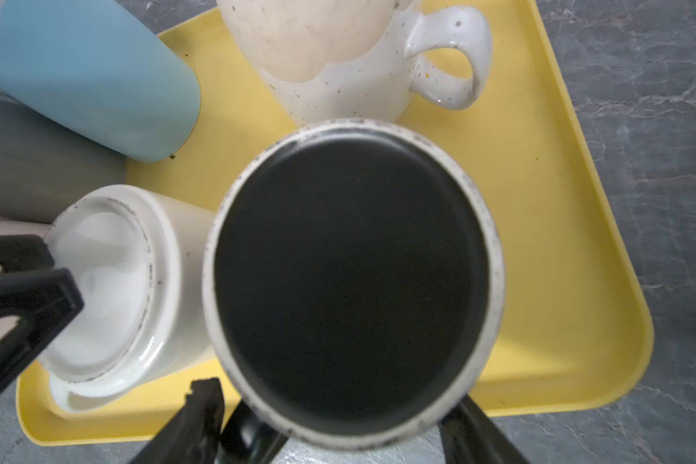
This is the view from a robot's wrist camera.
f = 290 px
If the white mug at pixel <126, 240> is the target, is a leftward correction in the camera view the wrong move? no
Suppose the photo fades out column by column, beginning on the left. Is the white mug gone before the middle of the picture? yes
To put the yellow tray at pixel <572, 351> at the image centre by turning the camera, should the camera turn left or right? right
